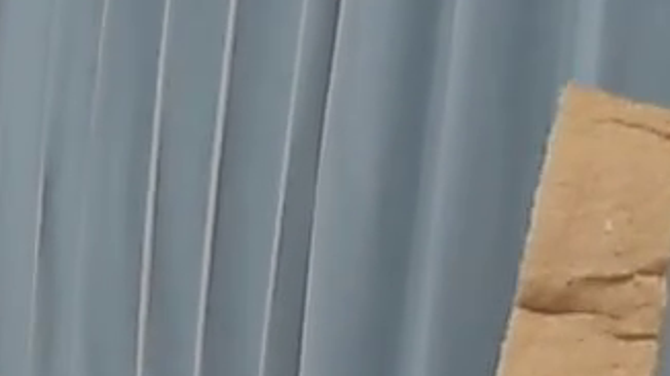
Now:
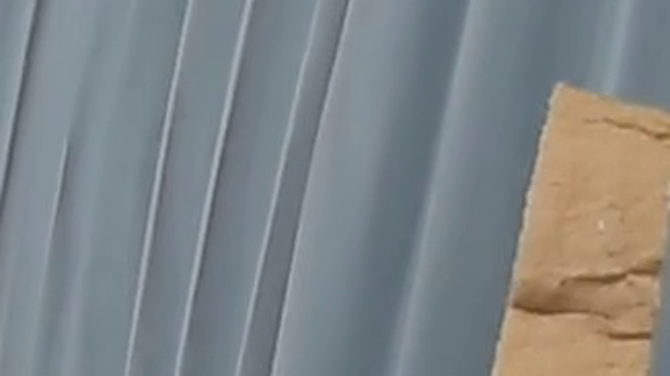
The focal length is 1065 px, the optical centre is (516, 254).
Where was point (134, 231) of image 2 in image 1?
[134, 245]
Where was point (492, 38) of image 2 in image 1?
[476, 51]
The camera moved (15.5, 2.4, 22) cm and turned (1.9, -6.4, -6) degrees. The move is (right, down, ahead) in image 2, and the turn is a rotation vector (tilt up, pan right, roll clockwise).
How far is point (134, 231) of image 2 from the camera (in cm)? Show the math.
Match in image 1: (134, 245)
Lens distortion: too large to triangulate
Depth ≈ 167.6 cm
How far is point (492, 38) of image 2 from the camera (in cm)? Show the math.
Match in image 1: (476, 51)
Lens distortion: small
With the camera's turn undone = (476, 51) rotated by (-1.9, 6.4, 6) degrees = (614, 90)
Disparity in x = 614 - 492 = 122 px
Pixels from centre = 614 - 516 = 98 px
Depth = (focal length × move right - pixels from centre × move ahead) / disparity = (1065 × 15.5 - 98 × 22) / 122 = (16507.5 - 2156) / 122 = 14351.5 / 122 = 117.6 cm
